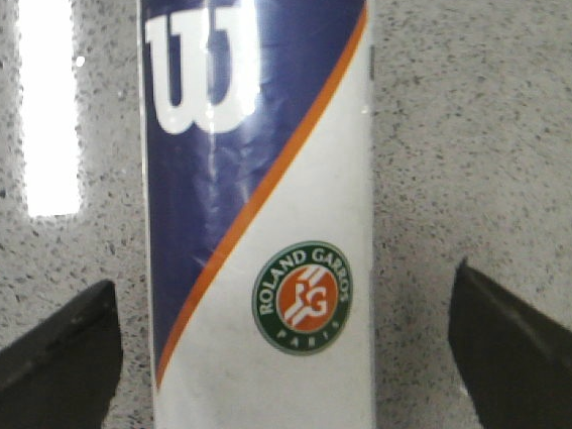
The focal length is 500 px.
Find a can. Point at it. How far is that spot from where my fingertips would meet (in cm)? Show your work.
Where the fingertips would meet: at (289, 311), depth ≈ 11.7 cm
Can: at (255, 30), depth ≈ 12.0 cm
Ahead = object depth − fingertip depth = 12.0 − 11.7 = 0.3 cm
Right of the fingertips ≈ -0.8 cm
Down from the fingertips ≈ -6.7 cm
Straight-line distance = √(ahead² + right² + down²) = √(0.3² + (-0.8)² + (-6.7)²) = 6.8 cm
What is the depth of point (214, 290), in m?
0.128
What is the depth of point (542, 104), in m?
0.224
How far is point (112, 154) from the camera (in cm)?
18.5
